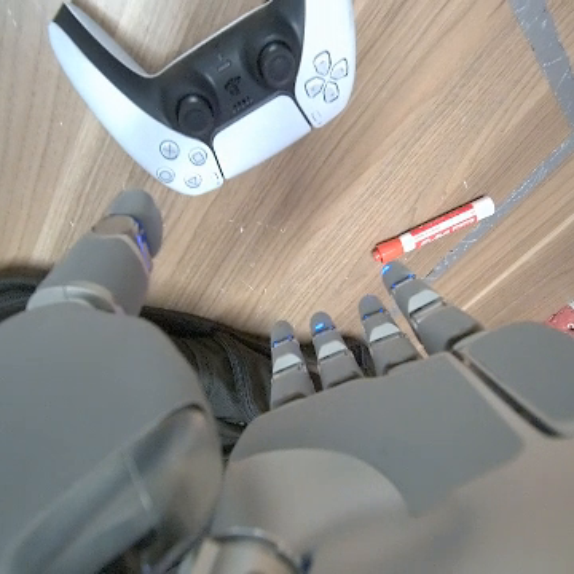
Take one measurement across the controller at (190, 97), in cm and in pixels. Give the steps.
Physical span ≈ 15.0 cm
Edge pixels: (84, 99), (349, 95)
Span in pixels = sqrt((349 - 84)^2 + (99 - 95)^2) = 265 px
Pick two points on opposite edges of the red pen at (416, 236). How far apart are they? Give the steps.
Physical span ≈ 12.4 cm
Edge pixels: (373, 256), (492, 203)
Span in pixels = sqrt((492 - 373)^2 + (256 - 203)^2) = 130 px
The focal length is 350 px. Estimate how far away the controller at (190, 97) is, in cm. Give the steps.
Distance from the camera = focal length * physical span / span in pixels = 350 * 15.0 / 265 = 19.8 cm
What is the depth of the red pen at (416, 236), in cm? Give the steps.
Distance from the camera = focal length * physical span / span in pixels = 350 * 12.4 / 130 = 33.4 cm
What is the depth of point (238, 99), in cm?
20.1
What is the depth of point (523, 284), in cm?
47.5
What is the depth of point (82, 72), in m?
0.189
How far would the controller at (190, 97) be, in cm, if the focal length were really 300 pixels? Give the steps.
Distance from the camera = focal length * physical span / span in pixels = 300 * 15.0 / 265 = 17.0 cm
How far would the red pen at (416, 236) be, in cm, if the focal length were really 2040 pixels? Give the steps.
Distance from the camera = focal length * physical span / span in pixels = 2040 * 12.4 / 130 = 194.6 cm
